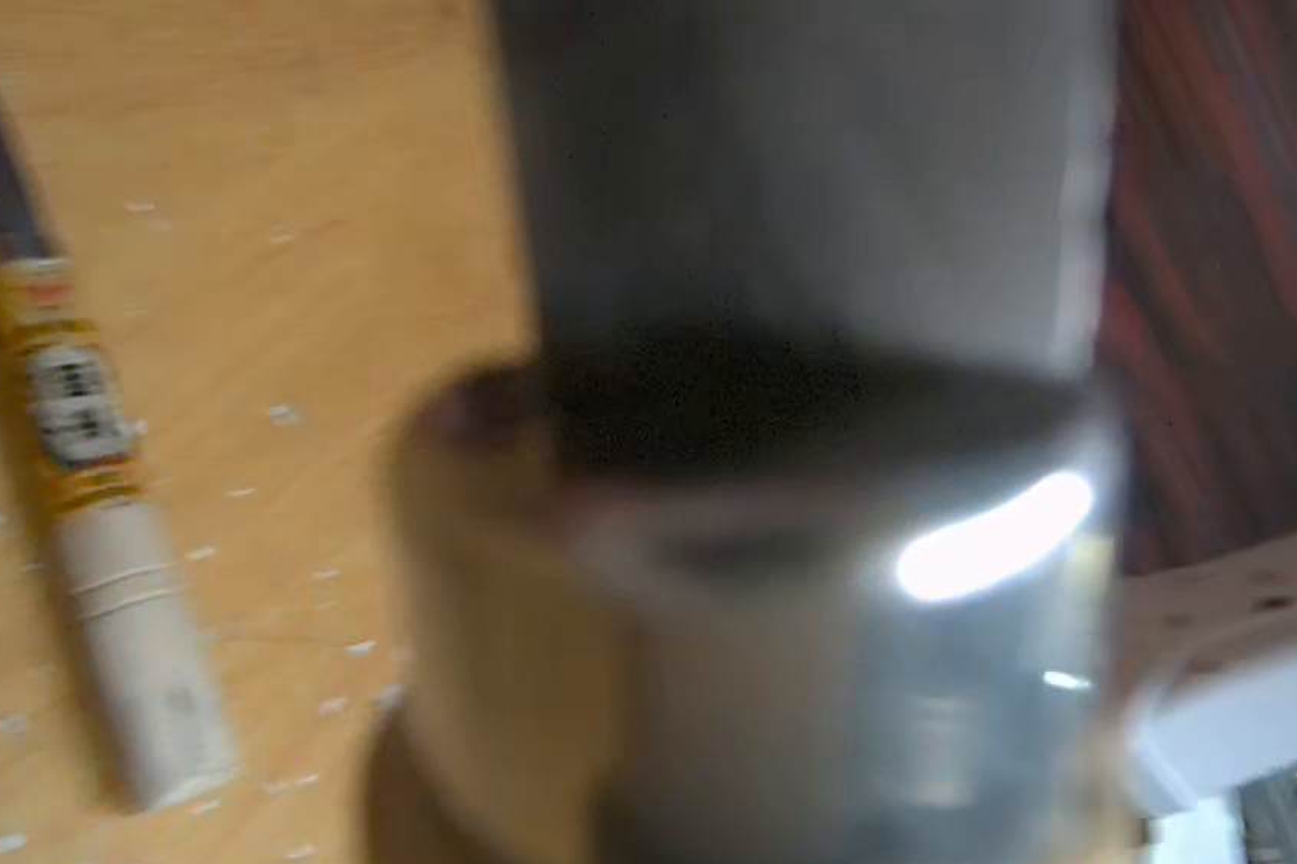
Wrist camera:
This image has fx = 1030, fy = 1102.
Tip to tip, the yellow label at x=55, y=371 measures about 59mm.
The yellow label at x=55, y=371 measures 26mm across.
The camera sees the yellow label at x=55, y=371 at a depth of 243mm.
